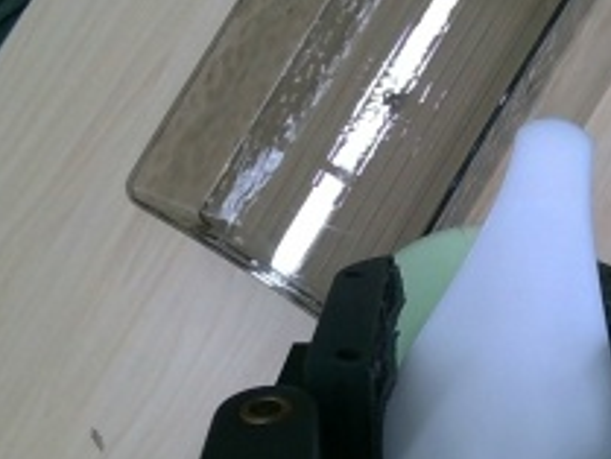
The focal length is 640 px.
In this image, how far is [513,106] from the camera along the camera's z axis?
0.317m

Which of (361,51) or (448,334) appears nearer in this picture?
(448,334)

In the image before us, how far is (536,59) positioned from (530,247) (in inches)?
9.80

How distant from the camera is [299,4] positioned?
0.403 meters

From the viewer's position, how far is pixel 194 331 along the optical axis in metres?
0.421

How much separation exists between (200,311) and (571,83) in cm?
27.1

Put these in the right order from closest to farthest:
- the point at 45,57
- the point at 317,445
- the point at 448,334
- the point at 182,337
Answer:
the point at 317,445
the point at 448,334
the point at 182,337
the point at 45,57

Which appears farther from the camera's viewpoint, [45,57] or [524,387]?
[45,57]

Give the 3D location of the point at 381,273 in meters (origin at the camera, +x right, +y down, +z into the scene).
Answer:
(0.013, 0.007, 0.106)

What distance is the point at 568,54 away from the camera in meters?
0.370

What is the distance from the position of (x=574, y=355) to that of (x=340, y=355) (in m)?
0.032

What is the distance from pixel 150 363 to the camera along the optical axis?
1.401 ft

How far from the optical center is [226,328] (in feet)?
1.358

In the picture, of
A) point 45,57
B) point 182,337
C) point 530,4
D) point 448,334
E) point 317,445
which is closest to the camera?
point 317,445

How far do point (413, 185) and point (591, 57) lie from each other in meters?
0.133

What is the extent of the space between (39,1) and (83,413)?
0.953ft

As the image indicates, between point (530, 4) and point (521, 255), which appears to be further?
point (530, 4)

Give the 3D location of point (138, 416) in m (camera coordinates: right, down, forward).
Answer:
(-0.104, 0.120, 0.424)

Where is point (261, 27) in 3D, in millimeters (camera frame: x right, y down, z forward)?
(-23, -115, 384)

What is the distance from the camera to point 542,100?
1.220ft

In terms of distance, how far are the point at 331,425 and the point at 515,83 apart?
0.866ft

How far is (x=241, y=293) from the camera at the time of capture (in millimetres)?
415

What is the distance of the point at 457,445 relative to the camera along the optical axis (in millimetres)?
80
